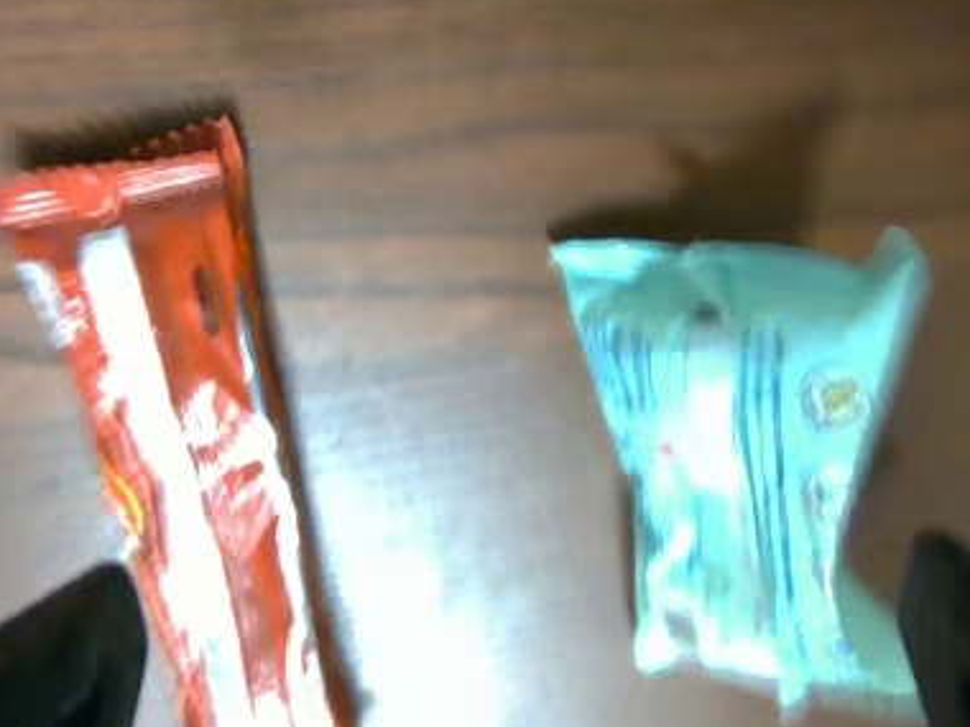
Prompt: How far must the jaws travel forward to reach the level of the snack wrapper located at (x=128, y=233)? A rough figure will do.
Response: About 10 cm.

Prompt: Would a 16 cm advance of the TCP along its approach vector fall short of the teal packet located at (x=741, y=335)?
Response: Nope.

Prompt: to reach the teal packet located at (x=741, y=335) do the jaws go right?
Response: Yep.

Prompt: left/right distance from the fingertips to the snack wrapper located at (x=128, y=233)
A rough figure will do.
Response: 8 cm left.

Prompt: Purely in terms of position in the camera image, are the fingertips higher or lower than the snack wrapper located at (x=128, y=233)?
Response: Lower.

